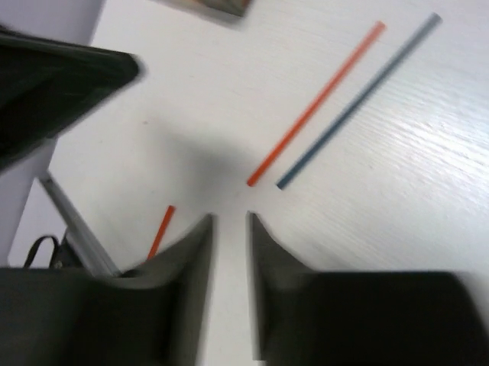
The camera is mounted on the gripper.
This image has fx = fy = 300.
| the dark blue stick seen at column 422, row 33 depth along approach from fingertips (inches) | 6.3 |
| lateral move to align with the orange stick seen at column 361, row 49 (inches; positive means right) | 4.2 |
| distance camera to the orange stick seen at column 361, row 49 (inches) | 10.2 |
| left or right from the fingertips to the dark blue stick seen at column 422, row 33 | right |
